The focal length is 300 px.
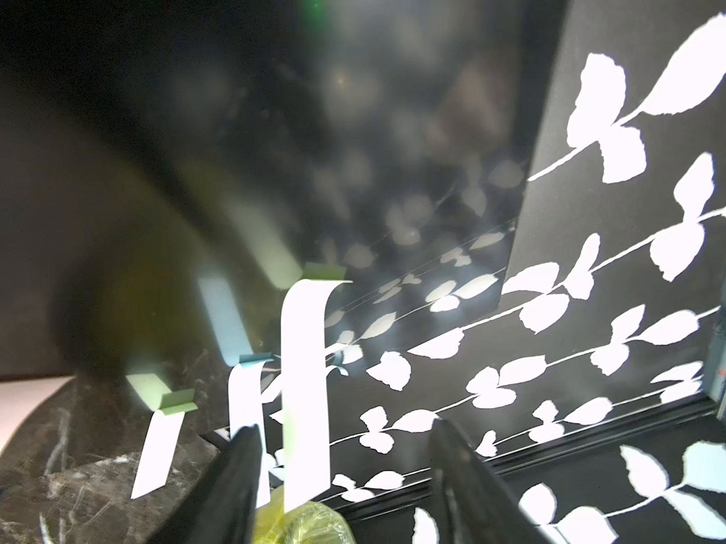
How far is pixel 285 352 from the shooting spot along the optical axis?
0.098 metres

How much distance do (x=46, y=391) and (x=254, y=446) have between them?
7.9 centimetres

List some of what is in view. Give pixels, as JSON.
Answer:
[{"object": "white sticky note", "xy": [305, 376]}]

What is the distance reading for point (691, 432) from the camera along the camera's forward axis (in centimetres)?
71.1

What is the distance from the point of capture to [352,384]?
59.6 cm

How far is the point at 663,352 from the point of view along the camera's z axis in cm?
63.1

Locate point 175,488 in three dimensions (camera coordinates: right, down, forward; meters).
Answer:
(-0.305, 0.328, 0.479)

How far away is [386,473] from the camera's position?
800 mm

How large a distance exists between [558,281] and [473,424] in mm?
376

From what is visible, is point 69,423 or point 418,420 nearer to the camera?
point 69,423

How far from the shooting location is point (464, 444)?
8.1cm

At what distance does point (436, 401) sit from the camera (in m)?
0.653

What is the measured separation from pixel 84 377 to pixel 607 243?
1.915 ft

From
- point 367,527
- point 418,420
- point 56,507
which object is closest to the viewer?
point 56,507

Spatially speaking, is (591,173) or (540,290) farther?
(540,290)

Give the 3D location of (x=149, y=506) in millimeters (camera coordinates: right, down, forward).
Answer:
(-316, 324, 434)

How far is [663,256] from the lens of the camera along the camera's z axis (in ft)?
1.630

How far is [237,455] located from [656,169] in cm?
54.0
